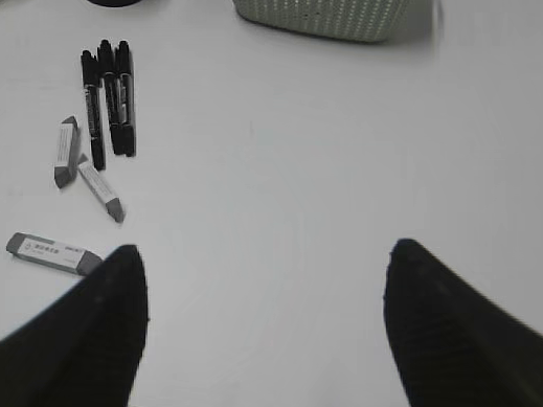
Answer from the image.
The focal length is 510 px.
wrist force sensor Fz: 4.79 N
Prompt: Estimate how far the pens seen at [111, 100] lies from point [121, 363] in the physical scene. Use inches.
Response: 14.6 inches

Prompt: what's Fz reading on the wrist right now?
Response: Fz is reading 4.79 N.

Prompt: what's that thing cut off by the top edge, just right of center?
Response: It's a basket with a textured, woven-looking side.

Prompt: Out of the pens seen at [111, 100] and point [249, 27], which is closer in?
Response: the pens seen at [111, 100]

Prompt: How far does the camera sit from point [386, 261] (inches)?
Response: 14.9 inches

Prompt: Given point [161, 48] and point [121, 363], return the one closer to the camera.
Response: point [121, 363]

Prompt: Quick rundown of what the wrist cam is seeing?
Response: A pale, mostly empty tabletop in grayscale, with three dark pens and three short light-colored sticks with pointed ends grouped on the left. A woven-looking basket and a dark rounded object are cut off by the top edge. Two dark gripper fingers show at the bottom left and bottom right.

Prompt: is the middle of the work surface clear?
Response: Yes, it's clear.

